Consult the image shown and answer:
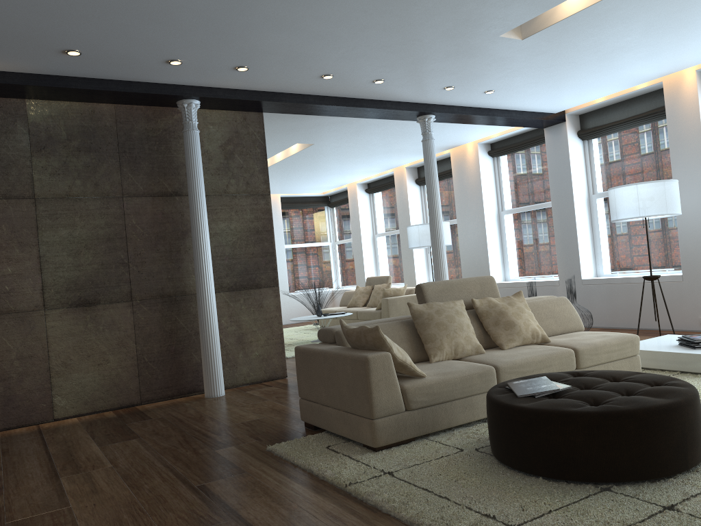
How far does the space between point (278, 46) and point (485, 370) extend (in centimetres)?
309

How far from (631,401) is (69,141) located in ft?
16.8

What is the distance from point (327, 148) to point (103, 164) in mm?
4183

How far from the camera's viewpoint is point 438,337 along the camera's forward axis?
14.2ft

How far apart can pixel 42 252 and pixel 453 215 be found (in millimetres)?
7491

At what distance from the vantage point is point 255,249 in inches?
256

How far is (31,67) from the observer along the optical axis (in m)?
4.98

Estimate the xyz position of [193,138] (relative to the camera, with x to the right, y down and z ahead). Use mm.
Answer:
(-1531, -1217, 5915)

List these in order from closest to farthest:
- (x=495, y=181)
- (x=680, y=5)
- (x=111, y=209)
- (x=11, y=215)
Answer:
1. (x=680, y=5)
2. (x=11, y=215)
3. (x=111, y=209)
4. (x=495, y=181)

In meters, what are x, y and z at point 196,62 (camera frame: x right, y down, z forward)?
(-1.33, -1.72, 5.21)

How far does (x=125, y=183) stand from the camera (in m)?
5.85

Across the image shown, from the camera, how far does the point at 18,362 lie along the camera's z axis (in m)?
5.31

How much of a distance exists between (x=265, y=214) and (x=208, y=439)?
2.90m

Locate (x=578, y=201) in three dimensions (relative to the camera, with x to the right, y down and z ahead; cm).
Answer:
(321, -86, 853)

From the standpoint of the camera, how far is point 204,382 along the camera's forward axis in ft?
19.4

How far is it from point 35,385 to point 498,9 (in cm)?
502

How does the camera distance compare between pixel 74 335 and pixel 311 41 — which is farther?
pixel 74 335

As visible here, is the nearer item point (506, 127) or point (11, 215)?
point (11, 215)

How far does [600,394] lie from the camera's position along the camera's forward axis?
9.87 feet

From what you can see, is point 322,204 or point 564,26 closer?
point 564,26

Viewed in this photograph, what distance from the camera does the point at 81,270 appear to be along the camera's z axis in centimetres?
561

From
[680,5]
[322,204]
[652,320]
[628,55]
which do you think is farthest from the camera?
[322,204]

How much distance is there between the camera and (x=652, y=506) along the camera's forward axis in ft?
8.11
